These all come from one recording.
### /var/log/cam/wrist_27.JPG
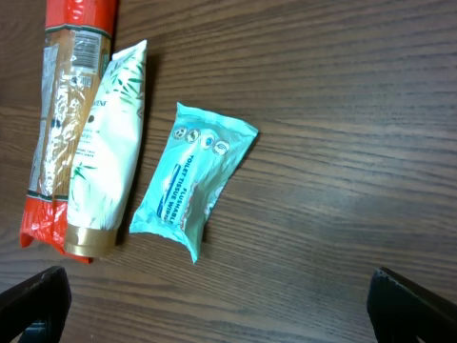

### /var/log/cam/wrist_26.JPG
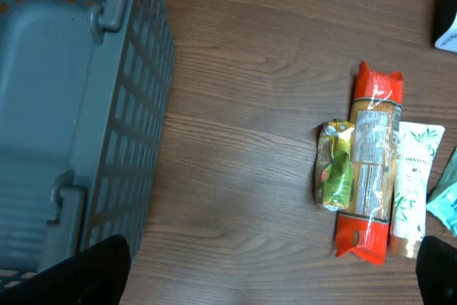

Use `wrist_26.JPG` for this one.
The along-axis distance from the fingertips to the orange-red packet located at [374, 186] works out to 27.4 centimeters.
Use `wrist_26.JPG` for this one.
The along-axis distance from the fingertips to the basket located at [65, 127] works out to 29.5 centimeters.
